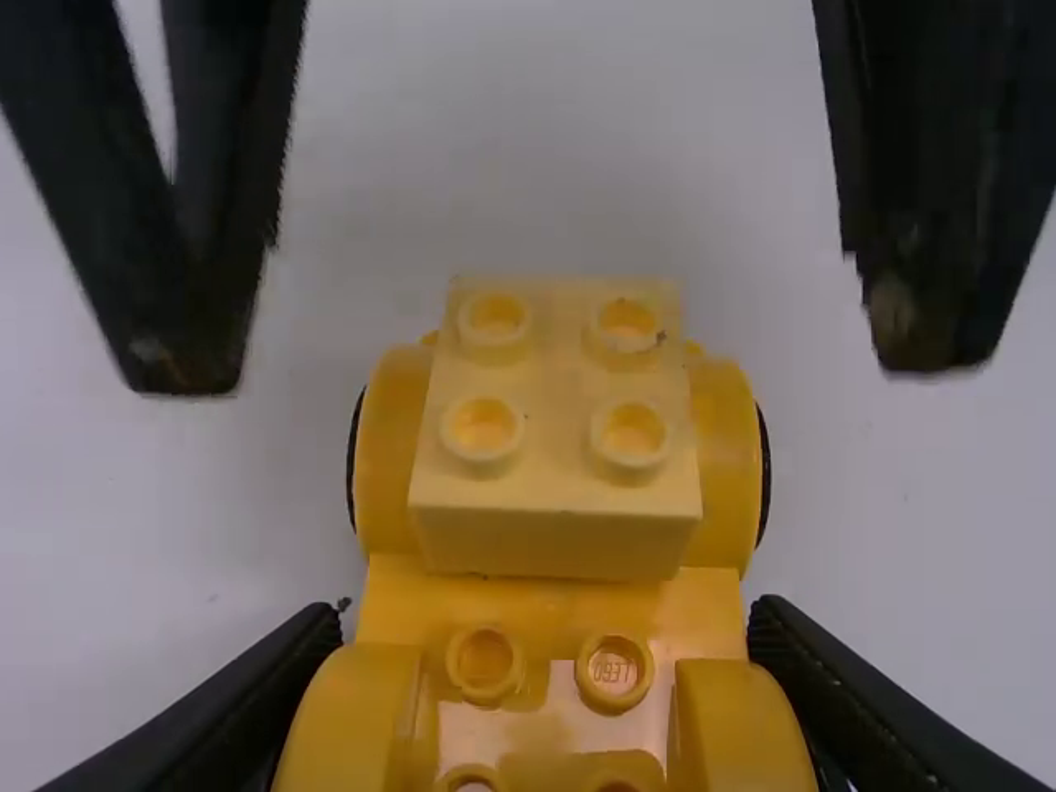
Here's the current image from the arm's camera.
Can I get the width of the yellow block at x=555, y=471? 3.2cm
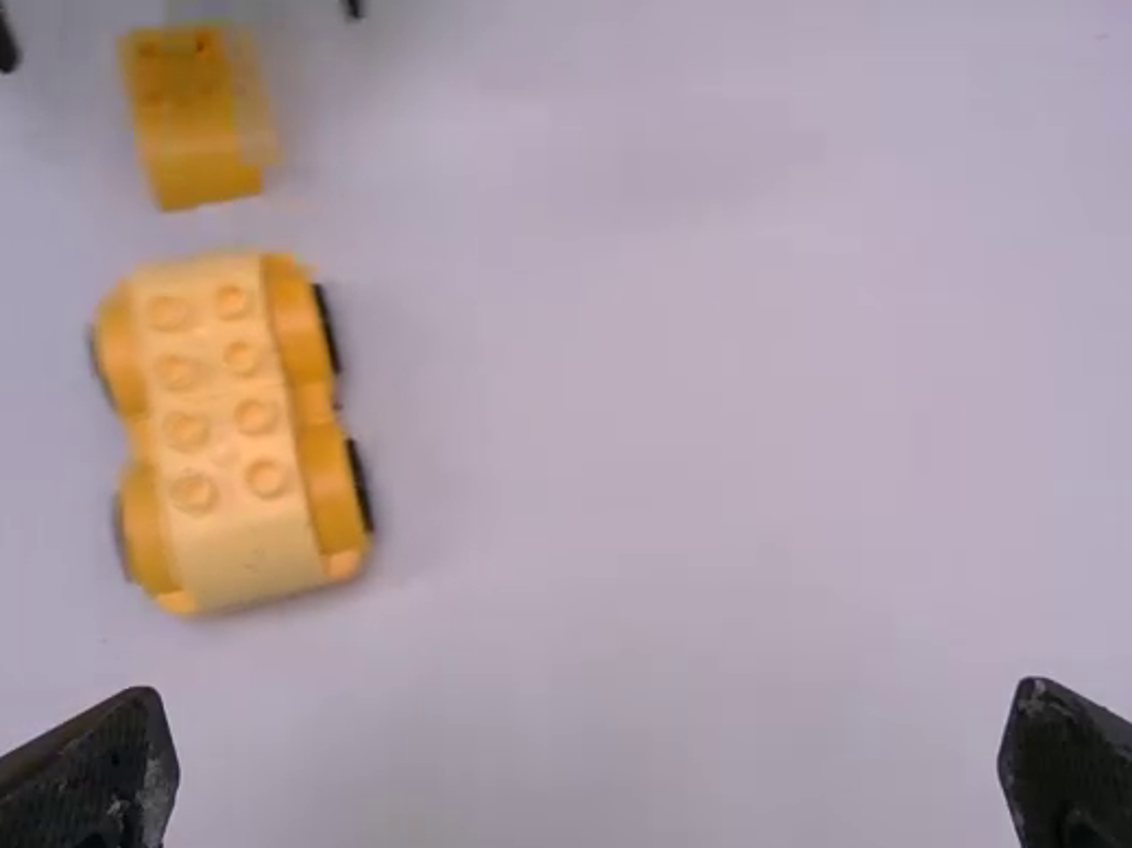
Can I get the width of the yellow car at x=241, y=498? 5.2cm
